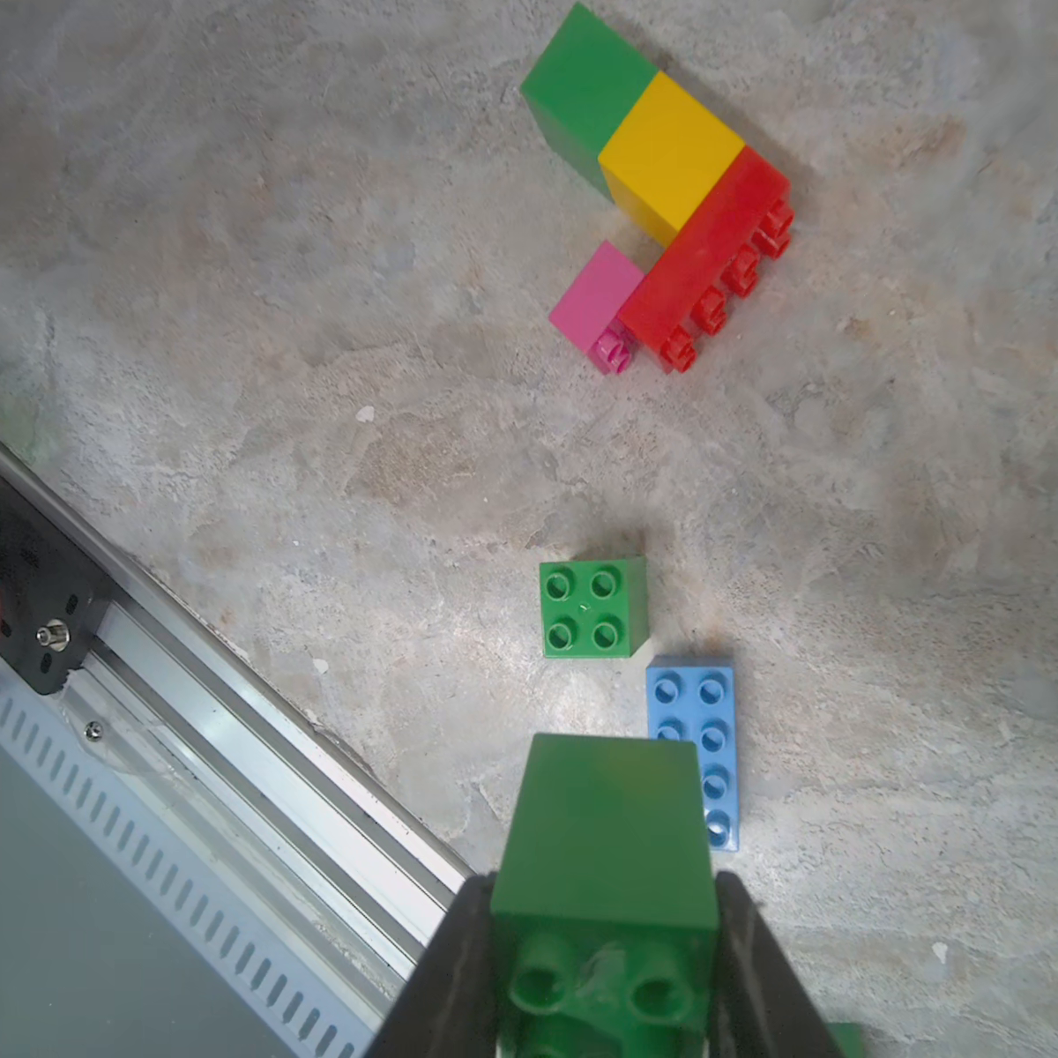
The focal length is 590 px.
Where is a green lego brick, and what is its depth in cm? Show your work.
Position in the image: (590, 592)
Edges: (592, 561), (597, 657)
Apparent size = sqrt((597 - 592)^2 + (657 - 561)^2) = 96 px
True size ≈ 3.2 cm
Distance from the camera = focal length * true size / apparent size = 590 * 3.2 / 96 = 19.7 cm
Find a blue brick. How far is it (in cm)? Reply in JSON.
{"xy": [689, 685], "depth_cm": 21.6}
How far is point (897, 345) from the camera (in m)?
0.21
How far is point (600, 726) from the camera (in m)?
0.24
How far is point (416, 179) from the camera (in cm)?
25.9
